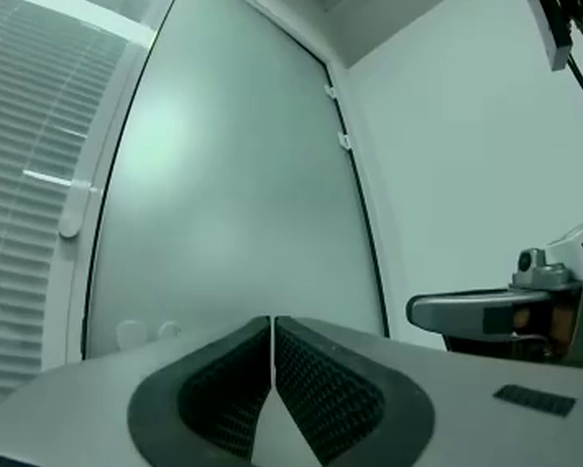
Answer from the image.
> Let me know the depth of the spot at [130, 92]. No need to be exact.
382mm
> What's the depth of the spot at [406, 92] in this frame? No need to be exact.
1115mm
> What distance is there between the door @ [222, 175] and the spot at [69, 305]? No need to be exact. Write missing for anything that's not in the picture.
377mm
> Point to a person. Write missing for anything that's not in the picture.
missing
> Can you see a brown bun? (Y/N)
N
